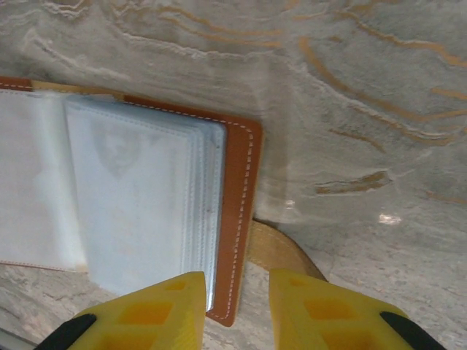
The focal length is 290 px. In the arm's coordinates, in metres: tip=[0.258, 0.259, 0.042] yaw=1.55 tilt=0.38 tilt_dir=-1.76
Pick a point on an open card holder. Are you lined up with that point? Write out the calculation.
Open card holder: pixel (241, 189)
Going straight down, the gripper lands at: (261, 238)
Offset right in the image: about -0.007 m
Offset up in the image: about 0.023 m
Image right, in the arm's axes = (cos(yaw), sin(yaw)) = (cos(1.55), sin(1.55)) = (0.021, 1.000)
Image up, in the arm's axes = (-sin(yaw), cos(yaw)) = (-1.000, 0.021)
Move = offset right * image right + offset up * image up = -0.007 * (0.021, 1.000) + 0.023 * (-1.000, 0.021) = (-0.023, -0.007) m
Goal = tip + move = (0.258, 0.259) + (-0.023, -0.007) = (0.235, 0.252) m
Length of the move = sqrt((-0.023)^2 + (-0.007)^2) = 0.024 m
Lined up (within 0.02 m)? 0.024 >= 0.02, so no
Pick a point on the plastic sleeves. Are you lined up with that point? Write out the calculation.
Plastic sleeves: pixel (139, 197)
Going straight down, the gripper lands at: (261, 238)
Offset right in the image: about -0.049 m
Offset up in the image: about 0.017 m
Image right, in the arm's axes = (cos(yaw), sin(yaw)) = (cos(1.55), sin(1.55)) = (0.021, 1.000)
Image up, in the arm's axes = (-sin(yaw), cos(yaw)) = (-1.000, 0.021)
Move = offset right * image right + offset up * image up = -0.049 * (0.021, 1.000) + 0.017 * (-1.000, 0.021) = (-0.018, -0.049) m
Goal = tip + move = (0.258, 0.259) + (-0.018, -0.049) = (0.240, 0.210) m
Length of the move = sqrt((-0.018)^2 + (-0.049)^2) = 0.052 m
Lined up (within 0.02 m)? 0.052 >= 0.02, so no
